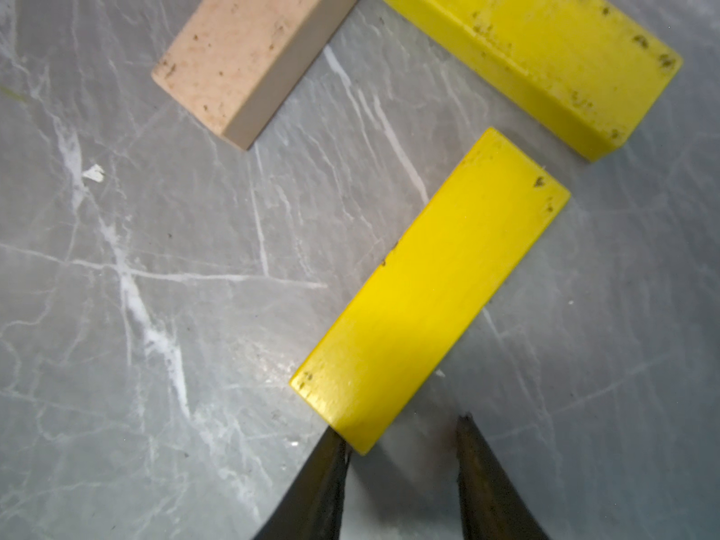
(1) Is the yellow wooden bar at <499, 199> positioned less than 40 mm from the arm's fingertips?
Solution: No.
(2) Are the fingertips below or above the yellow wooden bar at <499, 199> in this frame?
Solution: Below.
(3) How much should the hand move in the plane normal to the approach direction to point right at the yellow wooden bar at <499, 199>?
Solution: 27 mm to the right, 65 mm up.
